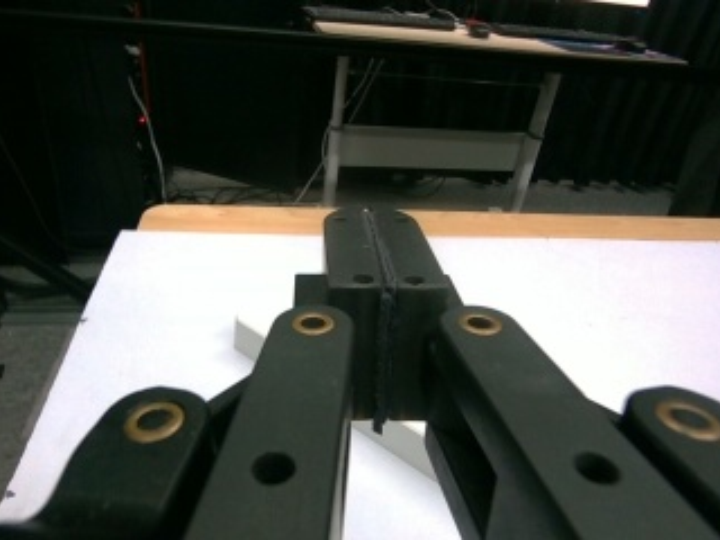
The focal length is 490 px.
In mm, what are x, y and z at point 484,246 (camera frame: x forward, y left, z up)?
(487, -122, 23)

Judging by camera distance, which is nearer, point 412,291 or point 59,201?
point 412,291

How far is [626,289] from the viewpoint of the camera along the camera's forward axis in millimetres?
449

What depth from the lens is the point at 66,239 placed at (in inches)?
52.42

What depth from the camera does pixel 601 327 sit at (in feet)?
1.283

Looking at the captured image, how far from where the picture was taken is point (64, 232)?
4.321 feet

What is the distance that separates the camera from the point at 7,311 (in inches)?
49.57

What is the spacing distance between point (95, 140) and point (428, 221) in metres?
1.060

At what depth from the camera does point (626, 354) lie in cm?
36.5

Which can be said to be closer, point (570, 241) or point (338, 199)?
point (570, 241)

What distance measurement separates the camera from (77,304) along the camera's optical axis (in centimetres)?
132.8

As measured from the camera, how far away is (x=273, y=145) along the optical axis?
1.967 m

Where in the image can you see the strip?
[264,338]

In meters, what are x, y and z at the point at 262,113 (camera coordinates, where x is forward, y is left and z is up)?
(1.904, 0.387, 0.616)

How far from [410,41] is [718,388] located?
101.6cm

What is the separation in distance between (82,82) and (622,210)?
2.191m

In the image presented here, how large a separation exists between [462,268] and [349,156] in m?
1.374

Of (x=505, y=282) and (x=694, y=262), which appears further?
(x=694, y=262)
